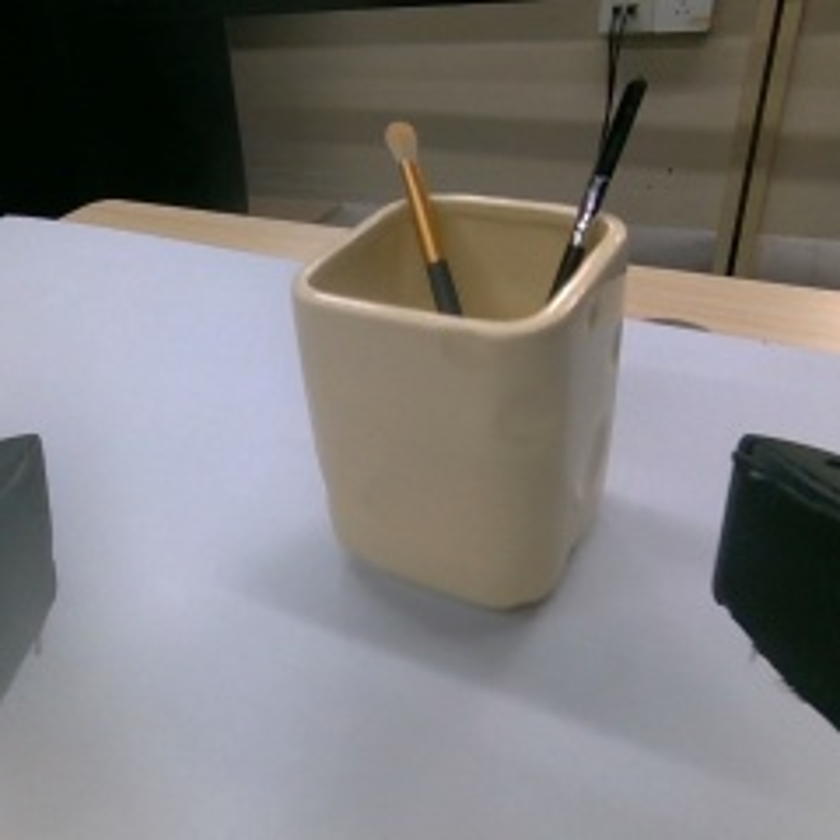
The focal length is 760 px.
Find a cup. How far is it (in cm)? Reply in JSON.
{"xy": [460, 404], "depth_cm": 20.1}
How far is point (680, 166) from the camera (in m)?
1.358
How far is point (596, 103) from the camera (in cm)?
136.2
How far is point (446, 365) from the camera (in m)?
0.196
